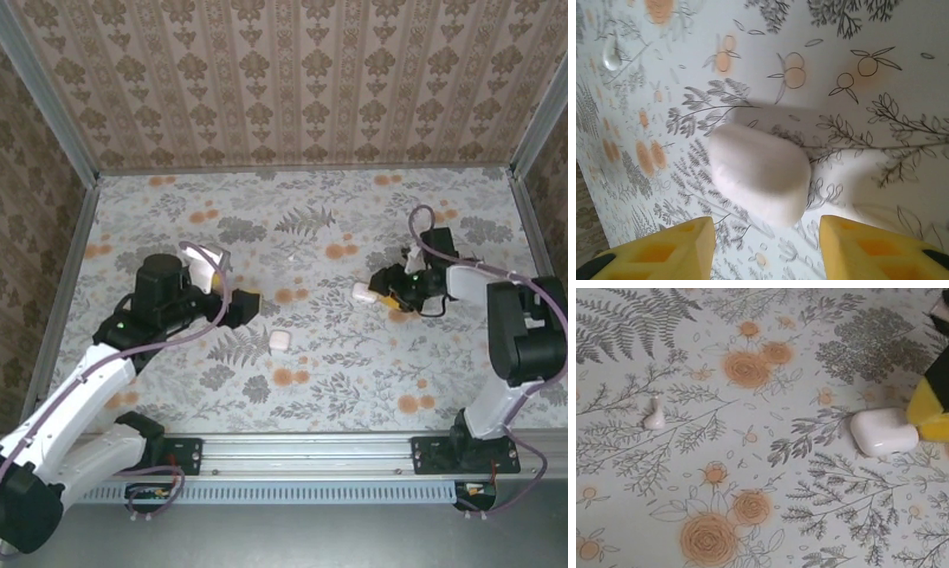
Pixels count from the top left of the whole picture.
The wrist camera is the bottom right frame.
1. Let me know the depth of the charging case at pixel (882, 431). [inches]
Measured from the camera, the charging case at pixel (882, 431) is 15.2 in away.
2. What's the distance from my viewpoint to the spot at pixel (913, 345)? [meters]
Measured from the camera, the spot at pixel (913, 345) is 0.507 m away.
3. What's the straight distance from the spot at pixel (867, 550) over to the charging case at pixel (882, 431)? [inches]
Measured in 3D, the distance from the spot at pixel (867, 550) to the charging case at pixel (882, 431) is 4.2 in.
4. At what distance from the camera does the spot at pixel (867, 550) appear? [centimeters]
Seen from the camera, the spot at pixel (867, 550) lies at a depth of 33.4 cm.
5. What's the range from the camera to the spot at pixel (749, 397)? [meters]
In this image, the depth of the spot at pixel (749, 397) is roughly 0.401 m.
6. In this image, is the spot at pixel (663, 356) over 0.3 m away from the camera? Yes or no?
yes
